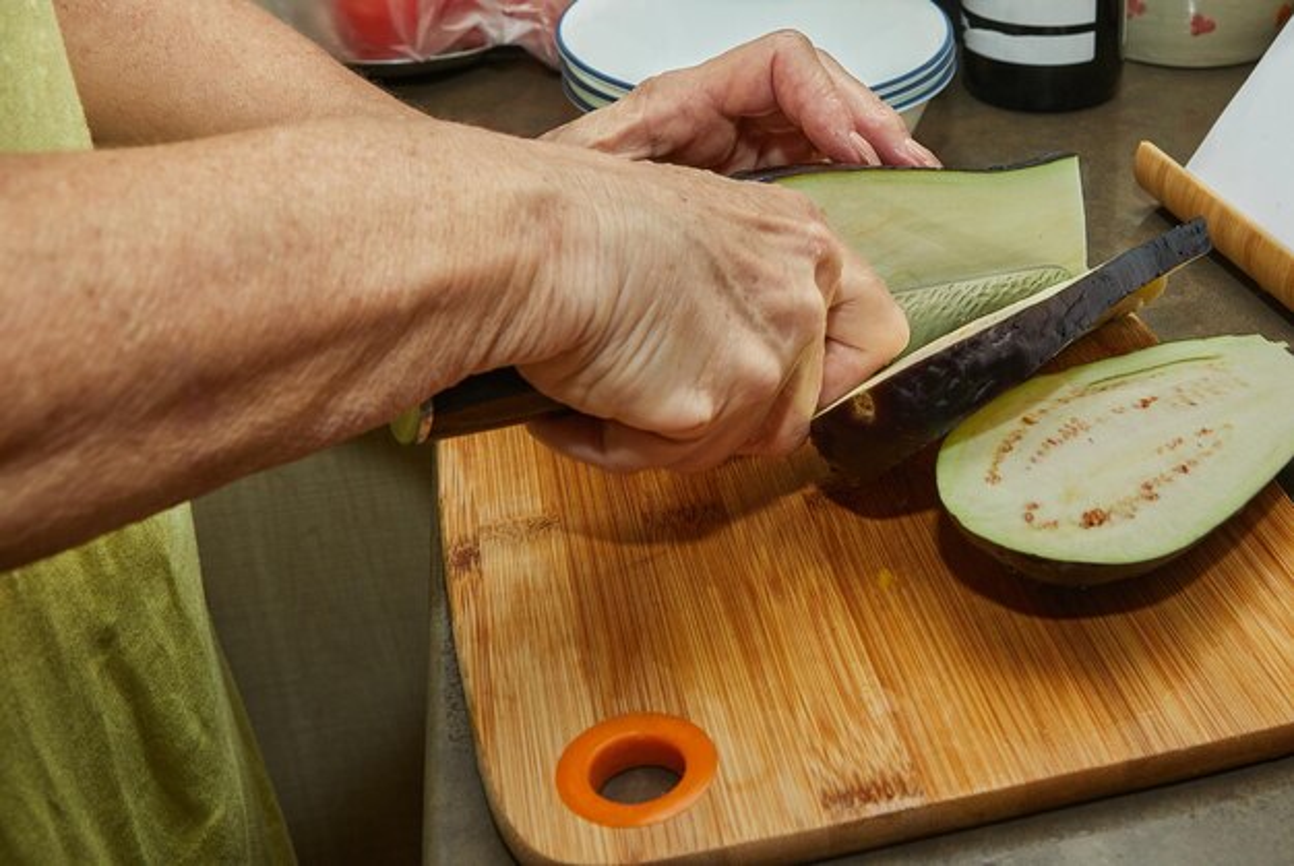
Q: Give me the range from the camera to the spot at (44,71). [metres] Return JSON.
A: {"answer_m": 0.730}
Q: Estimate depth: the spot at (732,563). [metres] Return JSON.
A: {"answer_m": 0.768}
Q: Any idea how far the spot at (44,71) is from the orange silicone ring located at (635,753), in metres? Return JSON.
A: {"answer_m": 0.289}
Q: I'd like the distance from the camera to the knife handle located at (476,408). [metres] Return JSON.
A: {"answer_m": 0.693}
Q: what is distance of the orange silicone ring to the camera
[metres] Return JSON.
A: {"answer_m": 0.711}
